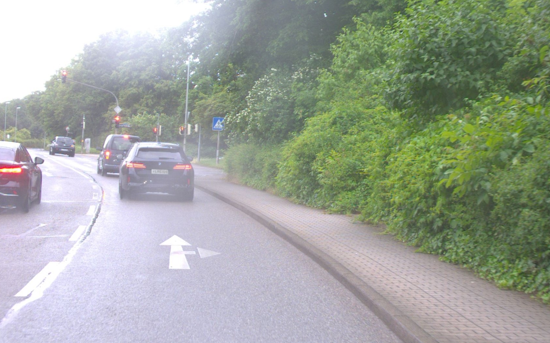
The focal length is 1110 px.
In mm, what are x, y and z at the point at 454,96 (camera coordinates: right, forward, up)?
(2580, 15967, 1067)

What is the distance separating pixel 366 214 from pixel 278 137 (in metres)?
18.8

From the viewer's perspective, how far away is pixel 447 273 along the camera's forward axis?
12.6 meters

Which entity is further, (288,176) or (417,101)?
(288,176)

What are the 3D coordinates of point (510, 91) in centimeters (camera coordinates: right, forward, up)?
(314, 1482, 106)

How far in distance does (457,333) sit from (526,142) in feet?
14.2

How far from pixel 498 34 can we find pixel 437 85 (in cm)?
111

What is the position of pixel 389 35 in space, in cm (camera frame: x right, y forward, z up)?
(303, 2940, 359)

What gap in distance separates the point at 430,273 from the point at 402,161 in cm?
546

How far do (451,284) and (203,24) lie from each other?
33449mm

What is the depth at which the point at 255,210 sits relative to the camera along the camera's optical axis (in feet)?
80.0

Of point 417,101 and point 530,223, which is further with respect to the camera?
point 417,101

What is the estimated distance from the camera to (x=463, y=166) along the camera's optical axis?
43.3ft

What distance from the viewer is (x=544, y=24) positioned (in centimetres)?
1634

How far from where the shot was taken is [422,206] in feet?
52.7

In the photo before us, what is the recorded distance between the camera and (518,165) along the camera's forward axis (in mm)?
12187

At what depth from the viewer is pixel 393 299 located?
33.4ft

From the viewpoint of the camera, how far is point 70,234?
1756 centimetres

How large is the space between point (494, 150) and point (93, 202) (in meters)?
14.6

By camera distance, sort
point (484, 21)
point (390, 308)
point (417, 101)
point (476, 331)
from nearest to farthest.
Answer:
point (476, 331) < point (390, 308) < point (484, 21) < point (417, 101)

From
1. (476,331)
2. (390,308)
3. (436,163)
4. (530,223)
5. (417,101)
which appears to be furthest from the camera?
(417,101)

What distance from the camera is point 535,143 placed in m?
12.5

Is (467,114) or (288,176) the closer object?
(467,114)
